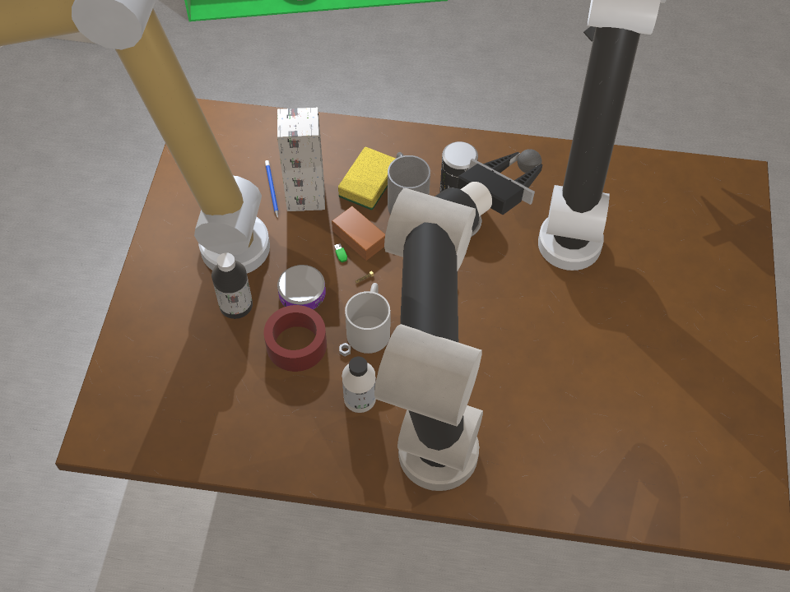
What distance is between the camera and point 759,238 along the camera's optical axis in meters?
1.97

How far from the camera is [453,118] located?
116.64 inches

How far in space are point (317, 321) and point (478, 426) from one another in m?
0.35

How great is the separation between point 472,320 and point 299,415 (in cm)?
35.6

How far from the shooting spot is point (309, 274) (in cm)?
187.7

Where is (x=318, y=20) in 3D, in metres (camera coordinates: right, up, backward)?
(-0.234, 0.838, -3.175)

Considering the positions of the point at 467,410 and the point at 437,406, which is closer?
the point at 437,406

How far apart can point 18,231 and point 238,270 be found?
120.7 cm

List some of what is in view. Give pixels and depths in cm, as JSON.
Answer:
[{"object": "pen", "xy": [271, 187], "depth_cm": 201.8}, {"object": "sponge", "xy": [366, 178], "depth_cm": 200.0}]

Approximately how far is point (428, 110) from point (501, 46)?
0.34 m

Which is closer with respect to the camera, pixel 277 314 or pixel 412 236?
pixel 412 236

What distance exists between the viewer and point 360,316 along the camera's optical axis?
1.86 m

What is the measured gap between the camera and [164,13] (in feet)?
10.46

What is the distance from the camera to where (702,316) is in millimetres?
1875

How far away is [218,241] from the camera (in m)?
1.84

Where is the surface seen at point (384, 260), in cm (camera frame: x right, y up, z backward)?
(-1.9, 6.7, -193.7)

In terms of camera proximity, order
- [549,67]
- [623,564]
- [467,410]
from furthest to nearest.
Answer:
[549,67], [623,564], [467,410]

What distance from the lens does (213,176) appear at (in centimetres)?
172.9
